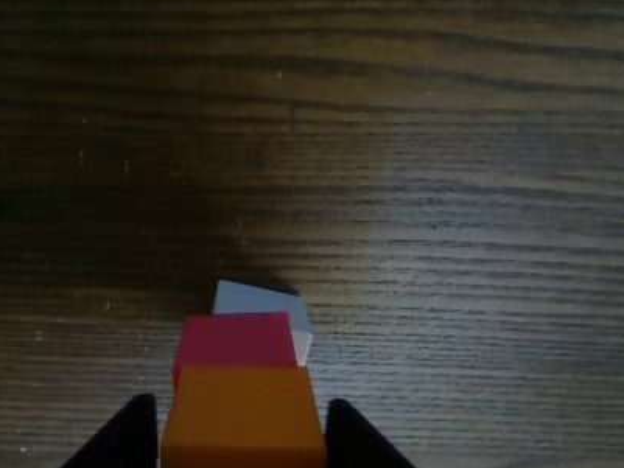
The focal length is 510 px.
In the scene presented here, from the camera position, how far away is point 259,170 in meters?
0.144

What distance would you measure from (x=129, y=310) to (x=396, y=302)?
81 mm

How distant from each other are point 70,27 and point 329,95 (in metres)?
0.073

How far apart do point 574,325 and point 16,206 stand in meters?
0.173

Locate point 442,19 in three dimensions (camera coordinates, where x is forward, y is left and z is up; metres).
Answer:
(0.142, -0.034, 0.057)

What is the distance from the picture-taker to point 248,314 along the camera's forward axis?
125 mm

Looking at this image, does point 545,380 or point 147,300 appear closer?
point 147,300

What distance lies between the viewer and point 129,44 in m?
0.131

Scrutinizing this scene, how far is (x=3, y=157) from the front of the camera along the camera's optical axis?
13.2 centimetres

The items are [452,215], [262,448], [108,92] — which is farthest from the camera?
[452,215]

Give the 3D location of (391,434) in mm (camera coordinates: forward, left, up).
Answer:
(169, -25, -66)

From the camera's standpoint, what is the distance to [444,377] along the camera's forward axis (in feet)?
0.547

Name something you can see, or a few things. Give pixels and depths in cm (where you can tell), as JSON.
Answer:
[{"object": "white cube", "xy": [263, 303]}, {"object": "red cube", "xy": [235, 342], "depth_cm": 11.0}, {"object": "orange cube", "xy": [243, 439], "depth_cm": 7.8}]

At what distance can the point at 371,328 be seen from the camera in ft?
0.524

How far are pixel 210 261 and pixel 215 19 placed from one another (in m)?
0.068

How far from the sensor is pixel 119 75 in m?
0.132

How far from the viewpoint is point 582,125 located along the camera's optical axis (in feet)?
0.505

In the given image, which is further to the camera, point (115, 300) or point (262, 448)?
point (115, 300)
